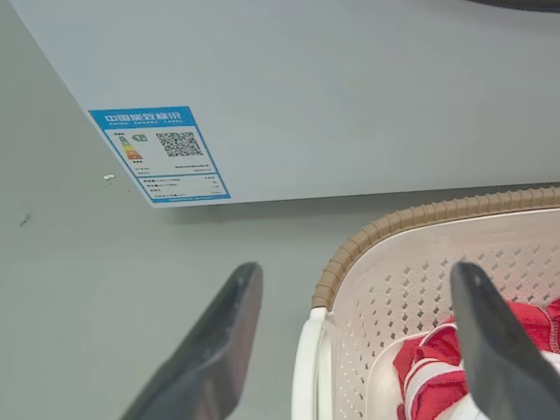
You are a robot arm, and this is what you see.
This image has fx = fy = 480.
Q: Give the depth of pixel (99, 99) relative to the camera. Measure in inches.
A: 12.3 in from the camera.
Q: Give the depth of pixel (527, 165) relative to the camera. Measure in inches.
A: 13.8 in from the camera.
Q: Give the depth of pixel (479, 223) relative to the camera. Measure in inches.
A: 9.9 in from the camera.
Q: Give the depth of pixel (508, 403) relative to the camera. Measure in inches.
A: 2.8 in from the camera.
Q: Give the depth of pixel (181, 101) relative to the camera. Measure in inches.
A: 12.2 in from the camera.
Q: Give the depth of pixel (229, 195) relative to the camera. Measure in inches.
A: 15.3 in from the camera.
